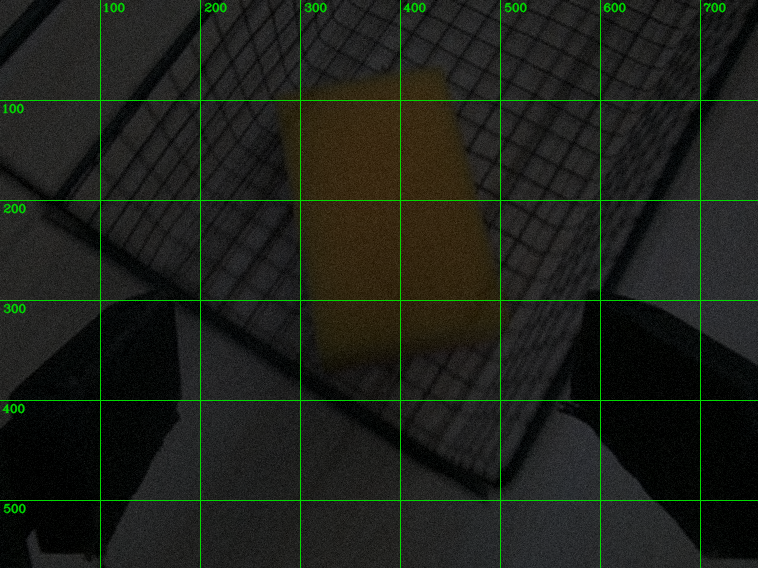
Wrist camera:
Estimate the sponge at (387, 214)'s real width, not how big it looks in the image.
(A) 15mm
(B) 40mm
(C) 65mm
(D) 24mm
C

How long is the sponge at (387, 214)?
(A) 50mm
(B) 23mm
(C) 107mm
C

